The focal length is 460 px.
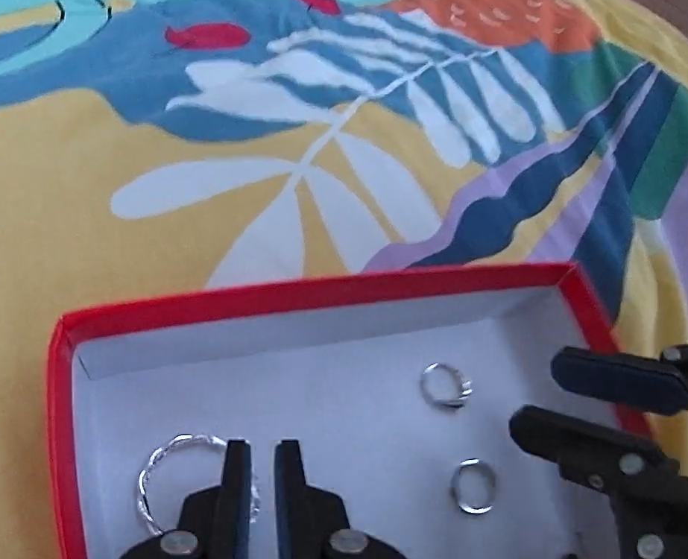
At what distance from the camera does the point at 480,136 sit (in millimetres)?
297

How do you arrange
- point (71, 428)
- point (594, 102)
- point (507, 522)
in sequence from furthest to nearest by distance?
point (594, 102) → point (507, 522) → point (71, 428)

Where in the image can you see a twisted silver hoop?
(157, 473)

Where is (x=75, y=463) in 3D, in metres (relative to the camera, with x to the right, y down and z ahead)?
(-0.071, 0.049, 0.100)

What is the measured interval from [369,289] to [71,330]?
0.304 ft

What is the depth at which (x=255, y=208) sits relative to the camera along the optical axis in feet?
0.645

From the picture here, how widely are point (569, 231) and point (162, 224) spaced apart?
23.1cm

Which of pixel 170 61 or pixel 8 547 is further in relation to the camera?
pixel 170 61

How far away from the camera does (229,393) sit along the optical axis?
5.77 inches

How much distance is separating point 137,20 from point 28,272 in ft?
0.820

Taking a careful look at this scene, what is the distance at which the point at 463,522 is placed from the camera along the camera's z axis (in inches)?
5.70

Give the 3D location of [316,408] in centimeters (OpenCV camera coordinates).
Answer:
(-0.9, 4.4, 15.3)

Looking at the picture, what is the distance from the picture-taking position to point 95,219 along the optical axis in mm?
169

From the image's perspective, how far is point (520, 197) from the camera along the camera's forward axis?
0.880ft

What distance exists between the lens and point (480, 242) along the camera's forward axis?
233 millimetres

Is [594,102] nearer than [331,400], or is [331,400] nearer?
[331,400]

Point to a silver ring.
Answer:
(446, 385)

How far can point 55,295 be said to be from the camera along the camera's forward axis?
0.144 metres
